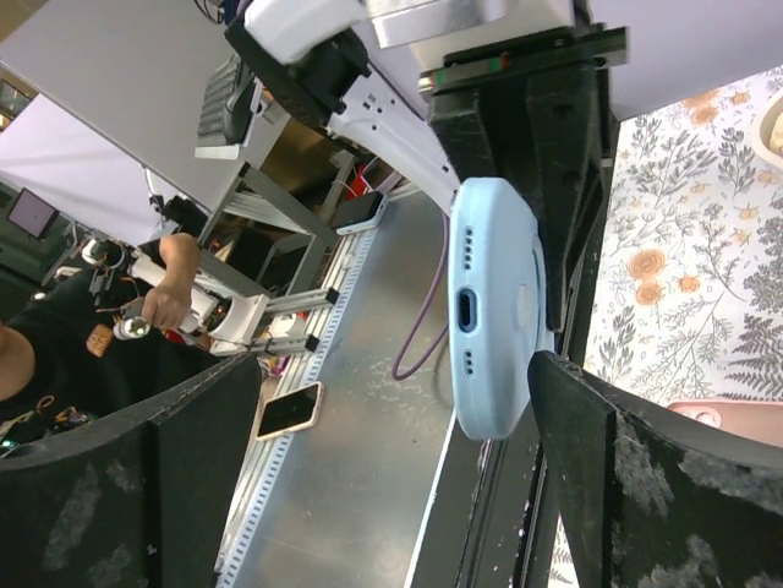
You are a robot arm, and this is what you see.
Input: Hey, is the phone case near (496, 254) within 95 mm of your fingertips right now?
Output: yep
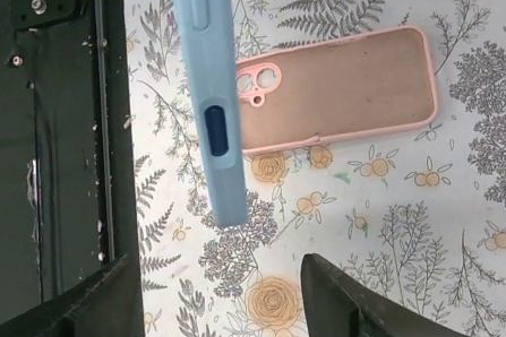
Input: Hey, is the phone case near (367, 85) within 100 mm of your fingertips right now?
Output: nope
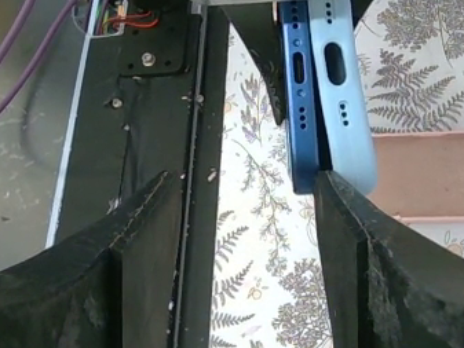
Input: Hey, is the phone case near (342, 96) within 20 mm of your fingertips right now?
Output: nope
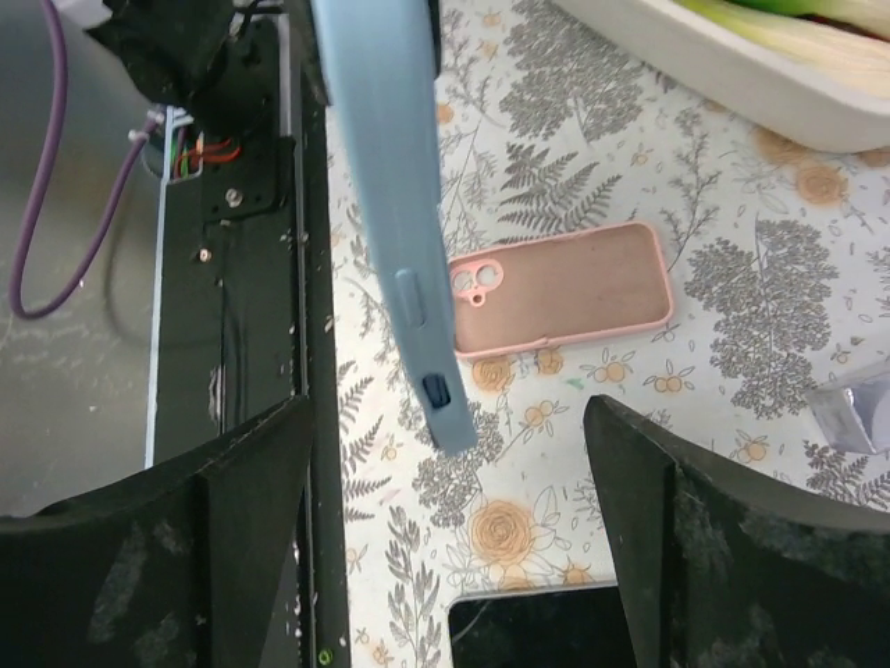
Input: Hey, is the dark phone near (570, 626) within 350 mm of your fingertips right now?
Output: yep
